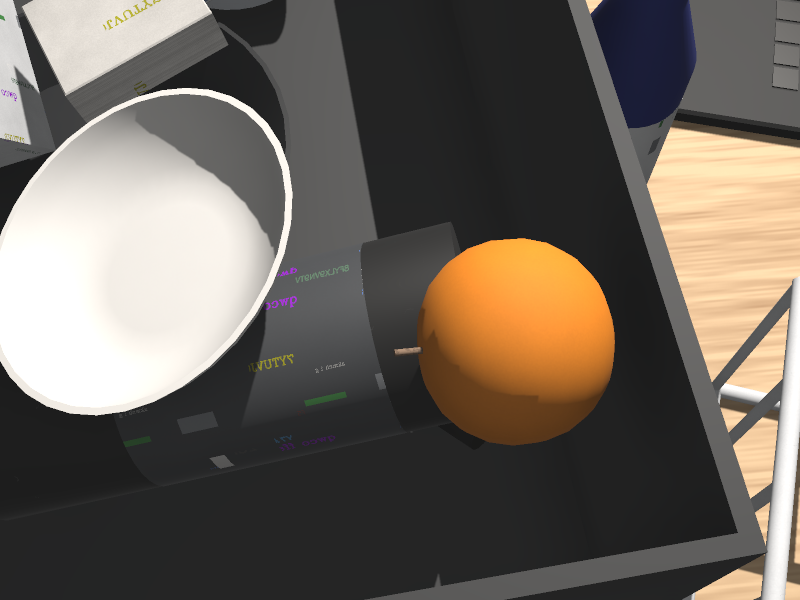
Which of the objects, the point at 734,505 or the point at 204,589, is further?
the point at 204,589

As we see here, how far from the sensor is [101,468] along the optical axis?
0.410 meters

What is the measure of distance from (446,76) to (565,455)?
0.870 ft

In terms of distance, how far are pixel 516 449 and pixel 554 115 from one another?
0.625ft

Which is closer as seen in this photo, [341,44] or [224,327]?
[224,327]

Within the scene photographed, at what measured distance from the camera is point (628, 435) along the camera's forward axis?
1.273 ft

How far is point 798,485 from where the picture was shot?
1.684 ft

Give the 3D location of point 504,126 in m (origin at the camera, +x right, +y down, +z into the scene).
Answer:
(0.060, -0.099, 0.541)

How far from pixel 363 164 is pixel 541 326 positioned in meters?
0.313

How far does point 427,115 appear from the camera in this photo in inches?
24.27

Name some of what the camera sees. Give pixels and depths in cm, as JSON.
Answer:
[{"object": "bowl", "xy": [142, 251], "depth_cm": 41.8}]

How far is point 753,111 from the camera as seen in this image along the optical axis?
603 mm

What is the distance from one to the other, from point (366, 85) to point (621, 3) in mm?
233

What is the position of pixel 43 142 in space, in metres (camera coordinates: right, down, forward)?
(-0.210, -0.093, 0.558)

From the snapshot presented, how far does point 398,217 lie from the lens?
58.4 cm

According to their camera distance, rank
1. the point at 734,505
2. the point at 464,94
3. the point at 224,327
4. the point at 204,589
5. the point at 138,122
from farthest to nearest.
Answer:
the point at 464,94, the point at 204,589, the point at 138,122, the point at 224,327, the point at 734,505

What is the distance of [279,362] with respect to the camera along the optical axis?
39.2 centimetres

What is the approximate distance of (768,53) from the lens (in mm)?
623
